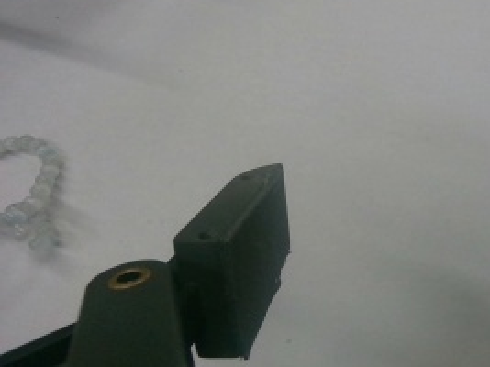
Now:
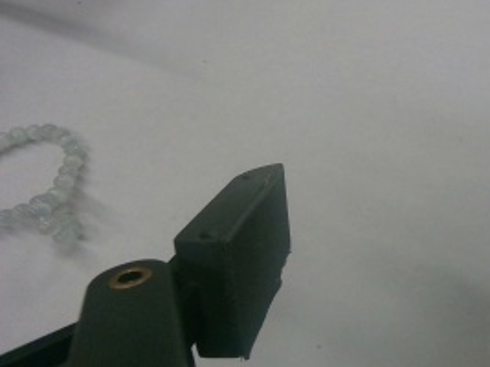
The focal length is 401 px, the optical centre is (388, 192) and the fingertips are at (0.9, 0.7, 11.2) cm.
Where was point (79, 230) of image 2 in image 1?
[55, 237]
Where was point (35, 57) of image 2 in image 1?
[13, 71]
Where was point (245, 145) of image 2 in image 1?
[221, 151]
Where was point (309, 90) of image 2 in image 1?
[285, 96]
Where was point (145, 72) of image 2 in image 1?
[122, 82]
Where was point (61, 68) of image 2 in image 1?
[39, 81]
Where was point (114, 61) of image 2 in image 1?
[91, 73]
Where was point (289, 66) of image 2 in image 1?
[265, 74]
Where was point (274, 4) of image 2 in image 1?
[250, 13]
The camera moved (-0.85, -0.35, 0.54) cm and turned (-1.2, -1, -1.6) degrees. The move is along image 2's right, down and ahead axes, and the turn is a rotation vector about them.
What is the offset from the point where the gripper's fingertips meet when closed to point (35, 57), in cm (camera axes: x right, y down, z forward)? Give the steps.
Same point in image 1: (13, 71)
Lens distortion: small
Corrected for the turn = (13, 71) rotated by (1.2, 1, 1.6) degrees = (27, 54)
Shift in x = 27 - 35 = -8 px, too small to triangulate
Estimated depth ≈ 18.8 cm
Right of the camera ≈ -16.7 cm
Down from the camera ≈ -6.4 cm
Offset = (right, down, depth) - fingertips = (-16.7, -6.4, 18.8) - (0.9, 0.7, 11.2) = (-17.6, -7.1, 7.6) cm
Between the fingers? no
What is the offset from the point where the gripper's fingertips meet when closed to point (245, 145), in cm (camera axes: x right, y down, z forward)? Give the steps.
Same point in image 1: (221, 151)
Lens distortion: small
Corrected for the turn = (221, 151) rotated by (1.2, 1, 1.6) degrees = (230, 138)
Shift in x = 230 - 245 = -15 px
Pixels from centre = 230 - 388 = -158 px
Depth = (focal length * move right - pixels from centre * move ahead) / shift = (401 * (-0.85) - (-158) * 0.54) / (-15) = (-340.85 - (-85.32)) / (-15) = -255.53 / (-15) = 17.0 cm
Right of the camera = (x - centre x) * depth / focal length = (245 - 388) * 17.0 / 401 = -6.1 cm
Down from the camera = (y - centre y) * depth / focal length = (145 - 192) * 17.0 / 401 = -2.0 cm
Offset = (right, down, depth) - fingertips = (-6.1, -2.0, 17.0) - (0.9, 0.7, 11.2) = (-7.0, -2.7, 5.8) cm
Between the fingers? no
